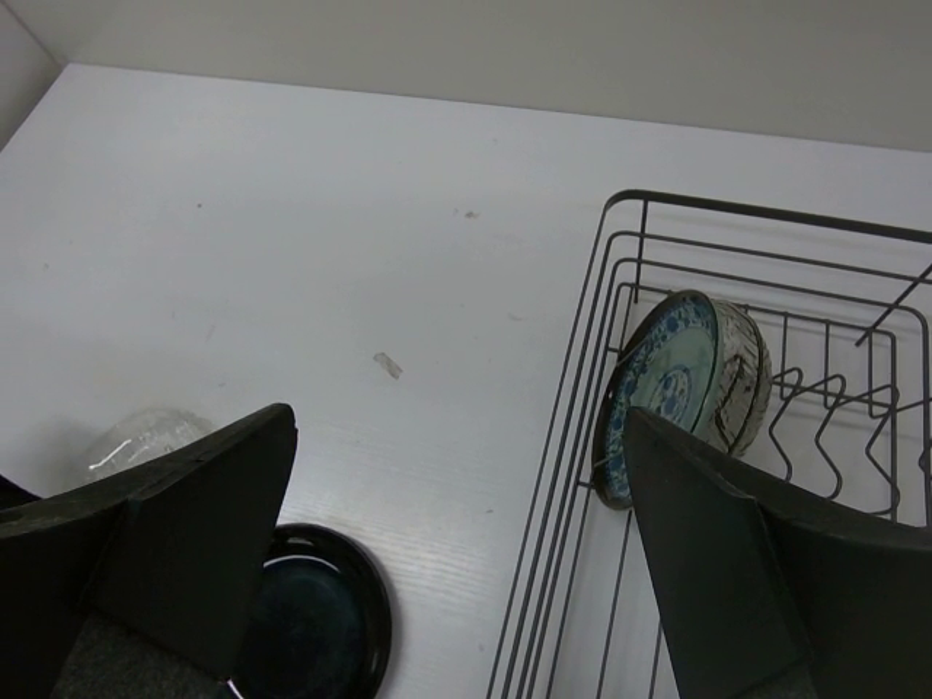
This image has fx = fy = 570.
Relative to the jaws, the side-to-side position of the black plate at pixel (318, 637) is 10.7 centimetres left.
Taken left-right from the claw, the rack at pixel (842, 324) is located 29.5 centimetres right.
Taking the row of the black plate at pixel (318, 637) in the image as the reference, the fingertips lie above it.
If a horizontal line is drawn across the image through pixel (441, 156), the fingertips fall below it.
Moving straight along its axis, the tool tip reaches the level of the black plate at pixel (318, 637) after 1.7 centimetres.
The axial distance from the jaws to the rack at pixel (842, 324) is 22.5 centimetres.
